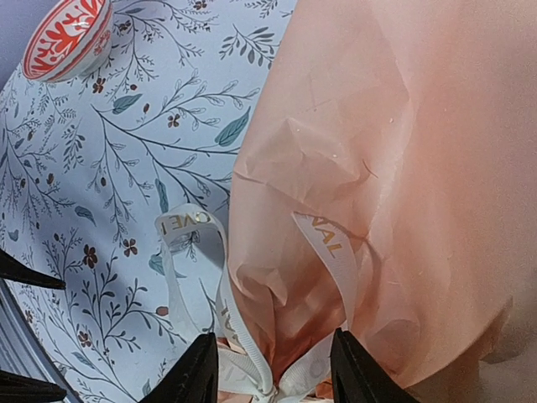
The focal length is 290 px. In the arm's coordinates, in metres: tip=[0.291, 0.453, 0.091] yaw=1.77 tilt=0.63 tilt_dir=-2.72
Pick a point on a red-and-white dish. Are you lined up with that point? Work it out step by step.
Red-and-white dish: at (70, 58)
Where the gripper would land if it went straight down: (286, 320)
Error right in the picture ≈ -0.171 m
Error up in the picture ≈ 0.185 m
Picture right, in the arm's axes = (cos(yaw), sin(yaw)) = (cos(1.77), sin(1.77)) = (-0.198, 0.980)
Picture up, in the arm's axes = (-sin(yaw), cos(yaw)) = (-0.980, -0.198)
Move = error right × picture right + error up × picture up = -0.171 × (-0.198, 0.980) + 0.185 × (-0.980, -0.198) = (-0.147, -0.204) m
New position = tip + move = (0.291, 0.453) + (-0.147, -0.204) = (0.144, 0.249) m
Distance to move = √((-0.147)² + (-0.204)²) = 0.251 m
Lined up (within 0.02 m)? 0.251 ≥ 0.02, so no
